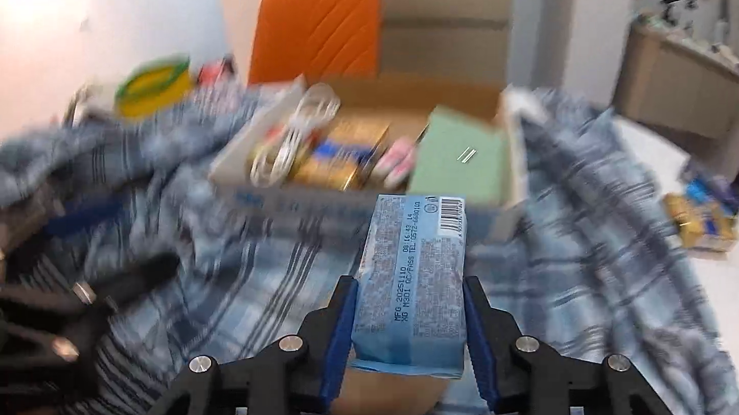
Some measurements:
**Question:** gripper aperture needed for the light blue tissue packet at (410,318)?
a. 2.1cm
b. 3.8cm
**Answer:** b. 3.8cm

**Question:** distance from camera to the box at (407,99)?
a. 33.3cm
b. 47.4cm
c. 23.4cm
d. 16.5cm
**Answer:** a. 33.3cm

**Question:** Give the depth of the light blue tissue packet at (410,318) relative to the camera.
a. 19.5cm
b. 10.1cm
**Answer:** b. 10.1cm

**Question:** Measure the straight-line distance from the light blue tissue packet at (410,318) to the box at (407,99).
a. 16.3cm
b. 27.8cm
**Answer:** b. 27.8cm

